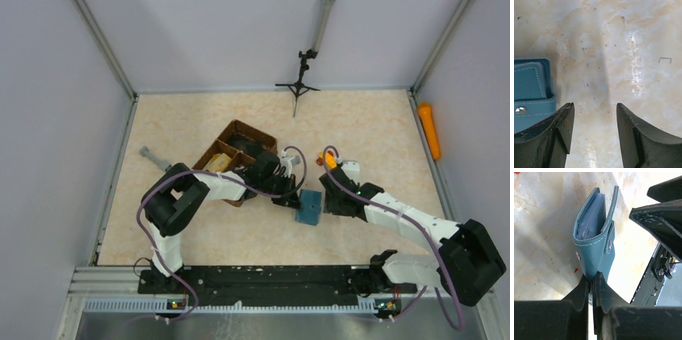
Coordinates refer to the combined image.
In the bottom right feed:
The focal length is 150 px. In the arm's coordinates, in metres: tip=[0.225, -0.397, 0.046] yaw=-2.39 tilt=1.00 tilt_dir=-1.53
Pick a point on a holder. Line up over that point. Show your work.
Holder: pixel (597, 247)
Spot straight below the gripper: (573, 269)
Gap right in the image ~ -0.024 m, after correcting for the viewing angle (in raw pixels, the point is right of the landing spot)
Gap up in the image ~ 0.032 m
Image right, in the arm's axes = (cos(yaw), sin(yaw)) = (cos(-2.39), sin(-2.39)) = (-0.731, -0.683)
Image up, in the arm's axes = (-sin(yaw), cos(yaw)) = (0.683, -0.731)
Move = gap right * image right + gap up * image up = -0.024 * (-0.731, -0.683) + 0.032 * (0.683, -0.731) = (0.039, -0.007) m
Target = tip + move = (0.225, -0.397) + (0.039, -0.007) = (0.264, -0.404) m
Length of the move = sqrt(0.039**2 + (-0.007)**2) = 0.040 m
Lined up to begin with (within 0.02 m)? 0.040 >= 0.02, so no
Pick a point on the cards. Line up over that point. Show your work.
Cards: pixel (591, 222)
Spot straight below the gripper: (573, 269)
Gap right in the image ~ -0.017 m, after correcting for the viewing angle (in raw pixels, the point is right of the landing spot)
Gap up in the image ~ 0.050 m
Image right, in the arm's axes = (cos(yaw), sin(yaw)) = (cos(-2.39), sin(-2.39)) = (-0.731, -0.683)
Image up, in the arm's axes = (-sin(yaw), cos(yaw)) = (0.683, -0.731)
Move = gap right * image right + gap up * image up = -0.017 * (-0.731, -0.683) + 0.050 * (0.683, -0.731) = (0.047, -0.025) m
Target = tip + move = (0.225, -0.397) + (0.047, -0.025) = (0.272, -0.422) m
Length of the move = sqrt(0.047**2 + (-0.025)**2) = 0.053 m
Lined up to begin with (within 0.02 m)? 0.053 >= 0.02, so no
